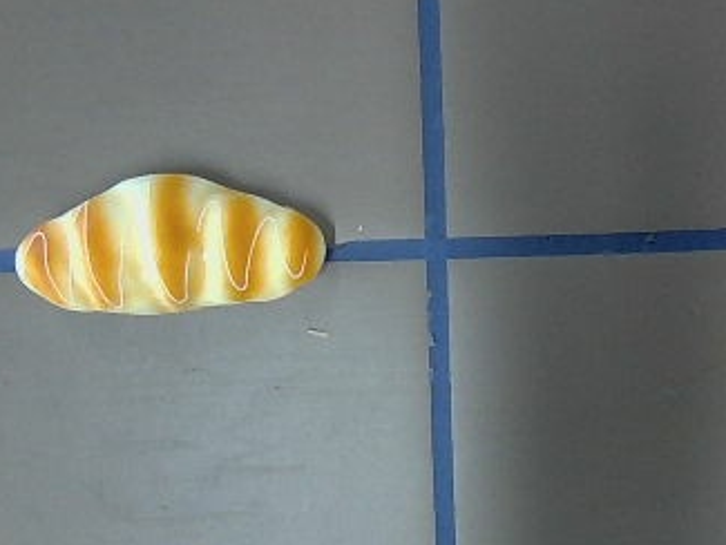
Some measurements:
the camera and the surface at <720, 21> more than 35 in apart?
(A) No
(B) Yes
(A)

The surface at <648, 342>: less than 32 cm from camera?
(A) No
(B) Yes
(A)

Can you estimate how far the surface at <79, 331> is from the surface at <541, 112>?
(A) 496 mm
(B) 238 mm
(B)

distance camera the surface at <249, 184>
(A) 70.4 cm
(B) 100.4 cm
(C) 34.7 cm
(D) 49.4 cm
(D)

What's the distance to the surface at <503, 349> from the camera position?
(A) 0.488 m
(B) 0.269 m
(A)

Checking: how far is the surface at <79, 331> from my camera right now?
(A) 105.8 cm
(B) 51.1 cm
(B)

